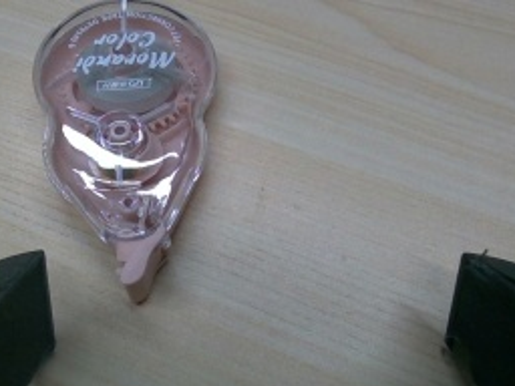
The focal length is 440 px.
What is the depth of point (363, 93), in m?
0.138
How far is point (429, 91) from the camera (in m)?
0.139
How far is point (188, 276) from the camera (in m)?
0.110
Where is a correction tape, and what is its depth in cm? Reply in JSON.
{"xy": [127, 65], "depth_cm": 12.1}
